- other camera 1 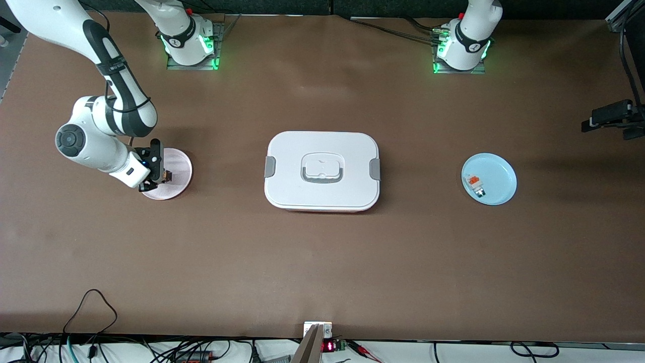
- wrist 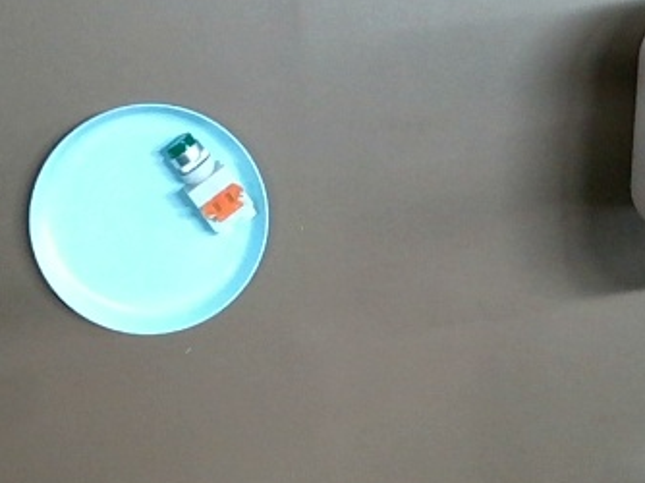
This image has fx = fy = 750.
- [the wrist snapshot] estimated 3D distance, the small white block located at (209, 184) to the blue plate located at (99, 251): 0.10 meters
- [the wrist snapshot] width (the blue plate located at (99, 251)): 0.19 meters
